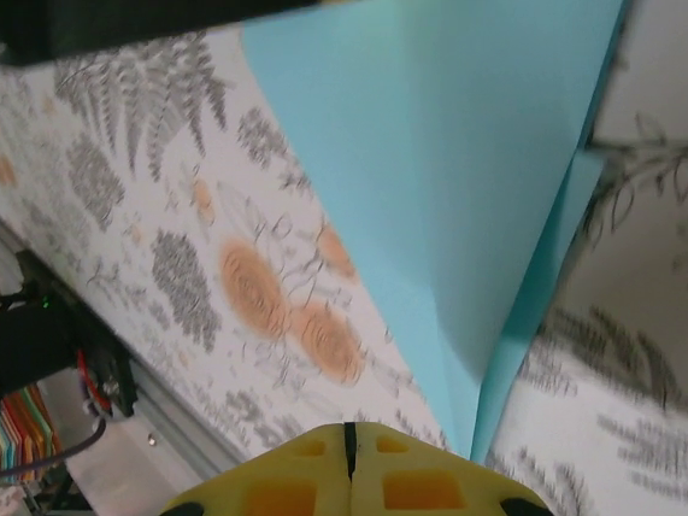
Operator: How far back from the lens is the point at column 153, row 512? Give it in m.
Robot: 0.450 metres
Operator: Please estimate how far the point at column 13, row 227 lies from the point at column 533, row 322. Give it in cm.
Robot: 49.9 centimetres
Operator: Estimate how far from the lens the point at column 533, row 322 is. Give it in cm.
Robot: 10.4 centimetres
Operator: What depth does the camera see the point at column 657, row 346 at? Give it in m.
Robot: 0.088 metres
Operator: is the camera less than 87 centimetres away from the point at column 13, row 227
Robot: yes
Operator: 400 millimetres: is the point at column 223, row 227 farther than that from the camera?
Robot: no
